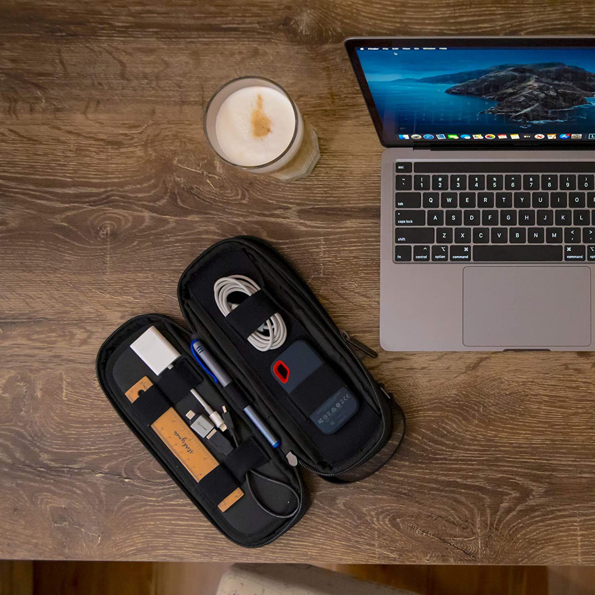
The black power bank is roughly 0.05 meters across.
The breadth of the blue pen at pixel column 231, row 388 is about 0.01 meters.
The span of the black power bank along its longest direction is 0.10 meters.
